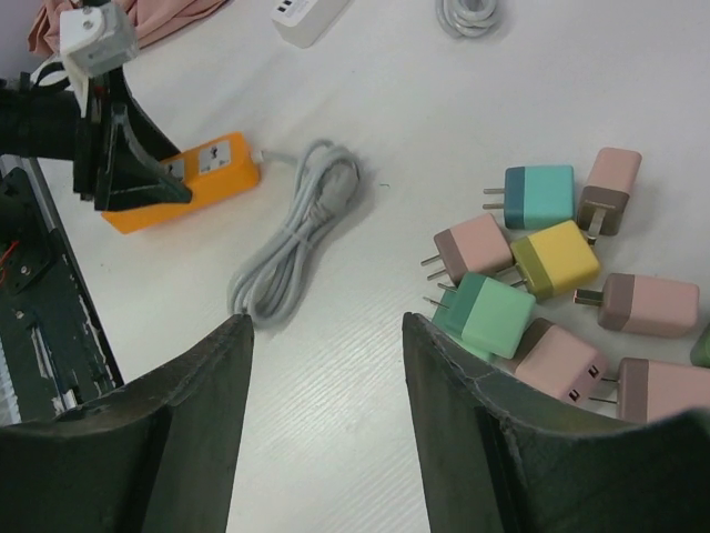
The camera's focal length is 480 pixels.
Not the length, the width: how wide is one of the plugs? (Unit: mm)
Best guess: 45 mm.

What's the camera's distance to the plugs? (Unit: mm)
Maybe 313 mm.

